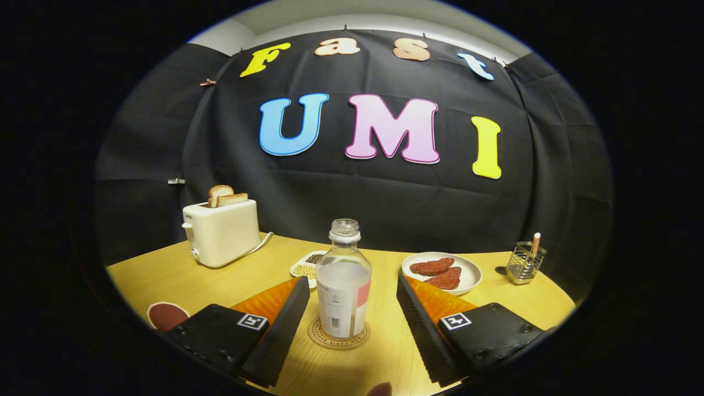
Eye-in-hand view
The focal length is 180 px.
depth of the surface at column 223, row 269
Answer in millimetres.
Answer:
332 mm
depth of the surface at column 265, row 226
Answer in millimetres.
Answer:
722 mm
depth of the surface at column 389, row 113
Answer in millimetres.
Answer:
583 mm
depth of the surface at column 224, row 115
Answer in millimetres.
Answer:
677 mm
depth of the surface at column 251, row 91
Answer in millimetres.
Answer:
637 mm
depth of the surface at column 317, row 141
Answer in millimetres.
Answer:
635 mm
